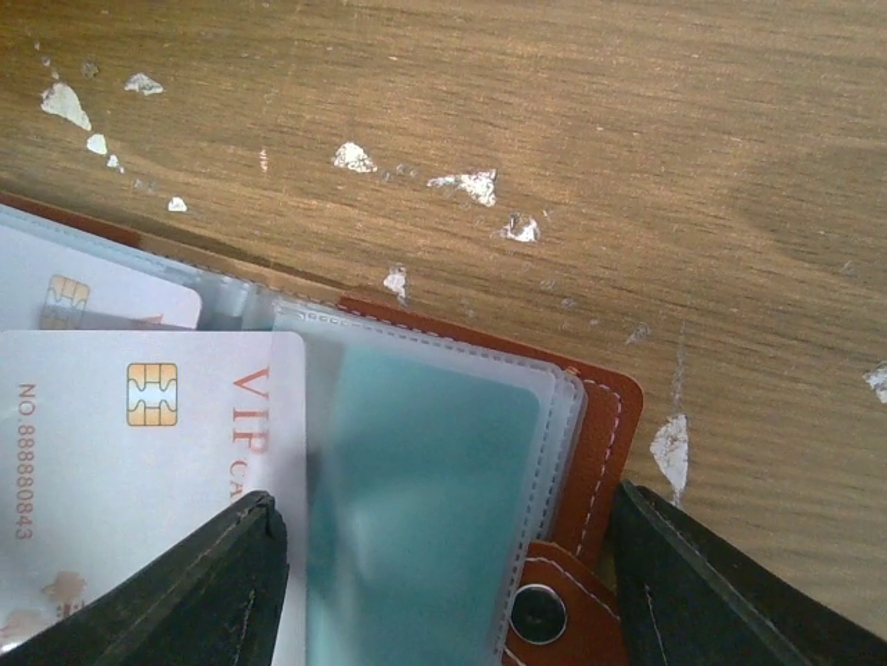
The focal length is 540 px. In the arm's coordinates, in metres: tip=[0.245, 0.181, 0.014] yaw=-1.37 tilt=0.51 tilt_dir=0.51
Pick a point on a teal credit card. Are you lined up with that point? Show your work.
Teal credit card: pixel (423, 461)
Spot straight below the gripper: (448, 521)
Offset right in the image ≈ -0.003 m
Offset up in the image ≈ 0.012 m
Image right, in the arm's axes = (cos(yaw), sin(yaw)) = (cos(-1.37), sin(-1.37)) = (0.199, -0.980)
Image up, in the arm's axes = (-sin(yaw), cos(yaw)) = (0.980, 0.199)
Move = offset right × image right + offset up × image up = -0.003 × (0.199, -0.980) + 0.012 × (0.980, 0.199) = (0.011, 0.005) m
Target = tip + move = (0.245, 0.181) + (0.011, 0.005) = (0.256, 0.186) m
Distance to move = √(0.011² + 0.005²) = 0.012 m
Lined up (within 0.02 m)? 0.012 < 0.02, so yes
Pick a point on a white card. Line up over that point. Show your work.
White card: pixel (136, 433)
Spot straight below the gripper: (448, 521)
Offset right in the image ≈ -0.054 m
Offset up in the image ≈ 0.016 m
Image right, in the arm's axes = (cos(yaw), sin(yaw)) = (cos(-1.37), sin(-1.37)) = (0.199, -0.980)
Image up, in the arm's axes = (-sin(yaw), cos(yaw)) = (0.980, 0.199)
Move = offset right × image right + offset up × image up = -0.054 × (0.199, -0.980) + 0.016 × (0.980, 0.199) = (0.005, 0.056) m
Target = tip + move = (0.245, 0.181) + (0.005, 0.056) = (0.250, 0.237) m
Distance to move = √(0.005² + 0.056²) = 0.056 m
Lined up before the move (within 0.02 m)? 0.056 ≥ 0.02, so no
